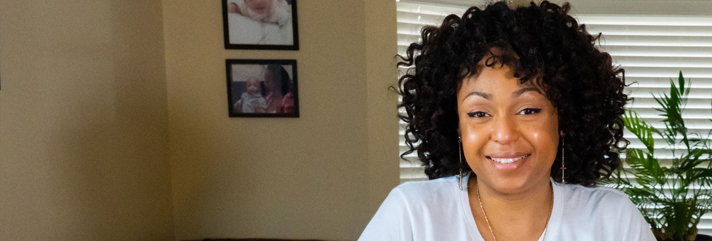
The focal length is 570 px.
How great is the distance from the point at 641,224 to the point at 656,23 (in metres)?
2.41

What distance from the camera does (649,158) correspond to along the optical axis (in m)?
3.05

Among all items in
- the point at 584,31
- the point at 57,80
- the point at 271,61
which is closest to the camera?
the point at 584,31

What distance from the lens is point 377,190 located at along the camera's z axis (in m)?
3.28

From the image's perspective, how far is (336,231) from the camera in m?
3.42

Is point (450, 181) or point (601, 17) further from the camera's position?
point (601, 17)

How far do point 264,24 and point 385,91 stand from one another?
79 cm

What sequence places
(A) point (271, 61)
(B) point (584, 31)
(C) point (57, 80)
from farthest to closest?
(A) point (271, 61)
(C) point (57, 80)
(B) point (584, 31)

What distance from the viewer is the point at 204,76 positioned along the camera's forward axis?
10.9 feet

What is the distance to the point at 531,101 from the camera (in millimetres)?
1366

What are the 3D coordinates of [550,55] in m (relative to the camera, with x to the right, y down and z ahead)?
(0.47, -0.16, 1.40)

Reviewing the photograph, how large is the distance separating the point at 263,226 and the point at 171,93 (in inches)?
37.7

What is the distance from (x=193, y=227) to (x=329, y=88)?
1.17 meters

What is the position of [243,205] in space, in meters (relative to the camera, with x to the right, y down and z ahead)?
(-0.67, 0.51, 3.42)

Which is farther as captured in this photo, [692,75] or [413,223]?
[692,75]

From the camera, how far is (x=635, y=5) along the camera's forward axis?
11.3 feet

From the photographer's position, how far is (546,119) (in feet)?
4.55

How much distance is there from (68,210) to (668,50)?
3384 millimetres

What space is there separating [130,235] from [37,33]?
115cm

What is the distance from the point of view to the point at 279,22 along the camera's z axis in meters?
3.26

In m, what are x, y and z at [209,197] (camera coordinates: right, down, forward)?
(-0.87, 0.46, 3.41)

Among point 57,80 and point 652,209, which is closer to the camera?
point 57,80

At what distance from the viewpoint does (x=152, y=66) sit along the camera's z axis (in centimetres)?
316
